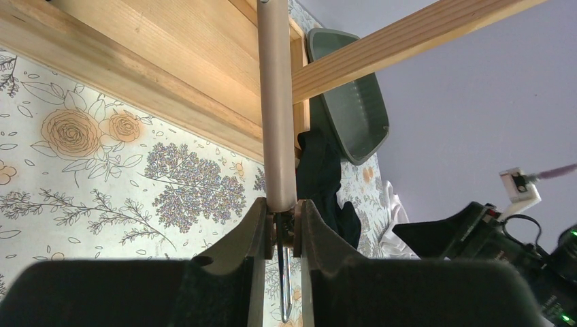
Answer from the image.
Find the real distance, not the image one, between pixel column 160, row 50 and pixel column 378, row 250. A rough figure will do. 599 mm.
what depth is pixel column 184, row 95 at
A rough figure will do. 255 mm.
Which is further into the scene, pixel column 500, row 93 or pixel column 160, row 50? Pixel column 500, row 93.
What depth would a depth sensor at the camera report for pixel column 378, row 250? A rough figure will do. 680 mm.
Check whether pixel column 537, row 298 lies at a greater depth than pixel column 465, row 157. Nope.
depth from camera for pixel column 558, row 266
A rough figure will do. 300 mm.
